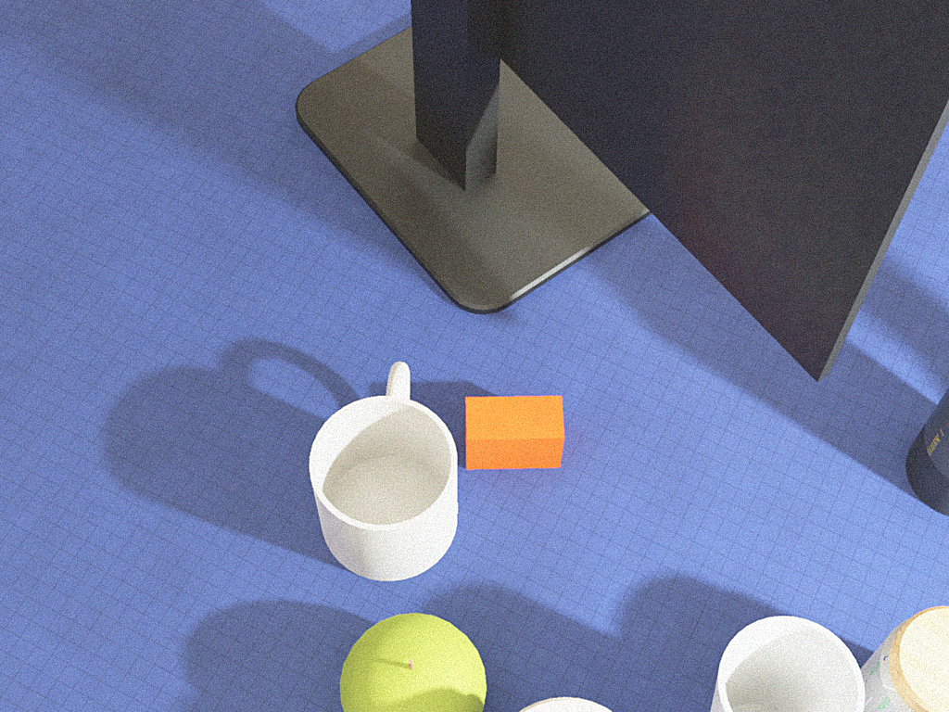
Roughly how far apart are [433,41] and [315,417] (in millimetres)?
236

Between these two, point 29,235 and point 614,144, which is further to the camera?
point 29,235

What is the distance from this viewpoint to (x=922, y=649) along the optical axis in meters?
0.704

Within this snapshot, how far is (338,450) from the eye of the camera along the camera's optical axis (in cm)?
82.5

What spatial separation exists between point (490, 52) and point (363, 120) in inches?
6.19

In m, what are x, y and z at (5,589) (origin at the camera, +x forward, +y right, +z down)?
(0.825, -0.267, 0.133)

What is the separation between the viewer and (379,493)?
33.53 inches

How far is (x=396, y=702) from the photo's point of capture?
0.728 m

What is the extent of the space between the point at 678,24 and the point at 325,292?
0.329 meters

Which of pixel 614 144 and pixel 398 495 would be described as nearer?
pixel 614 144

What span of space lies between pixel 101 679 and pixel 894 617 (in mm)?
446

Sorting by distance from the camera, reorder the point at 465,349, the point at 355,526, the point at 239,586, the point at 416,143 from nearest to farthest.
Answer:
the point at 355,526
the point at 239,586
the point at 465,349
the point at 416,143

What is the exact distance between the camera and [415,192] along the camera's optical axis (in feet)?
3.111

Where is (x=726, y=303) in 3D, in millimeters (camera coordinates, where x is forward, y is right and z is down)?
(921, 160, -33)

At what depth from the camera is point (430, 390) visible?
2.917 feet

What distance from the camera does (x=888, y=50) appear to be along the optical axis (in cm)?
56.7

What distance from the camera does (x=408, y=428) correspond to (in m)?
0.826
